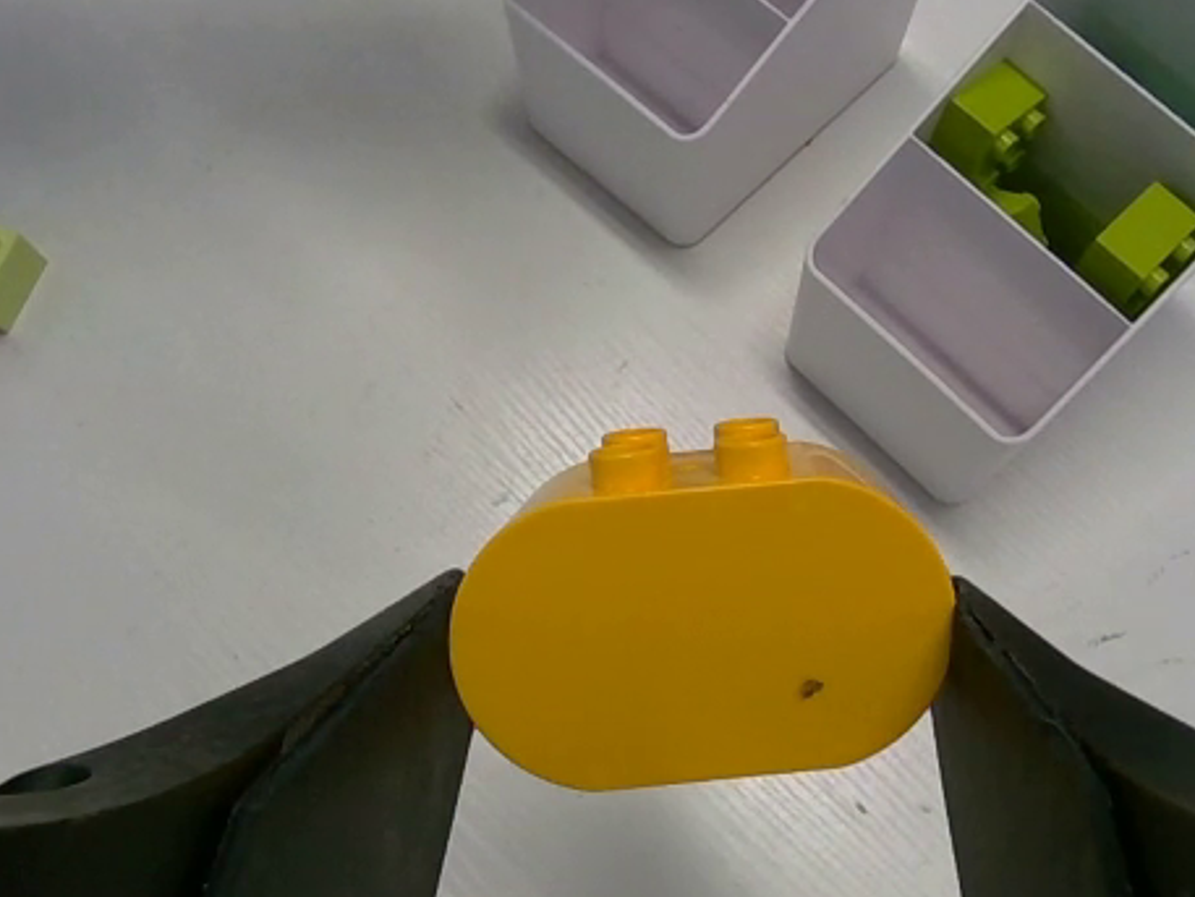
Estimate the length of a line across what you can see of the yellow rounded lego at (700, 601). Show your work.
Real size ≈ 6.2 cm
Opposite edges: (450, 627), (947, 577)
Apparent size = √((947 - 450)² + (627 - 577)²) = 500 px
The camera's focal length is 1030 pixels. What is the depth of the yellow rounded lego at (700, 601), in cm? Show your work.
Distance = focal length × real size / apparent size = 1030 × 6.2 / 500 = 12.8 cm
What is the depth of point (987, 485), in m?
0.387
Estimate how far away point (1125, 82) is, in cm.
31.0
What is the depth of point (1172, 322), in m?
0.417
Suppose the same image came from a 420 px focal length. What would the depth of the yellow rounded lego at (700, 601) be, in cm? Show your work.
Distance = focal length × real size / apparent size = 420 × 6.2 / 500 = 5.2 cm
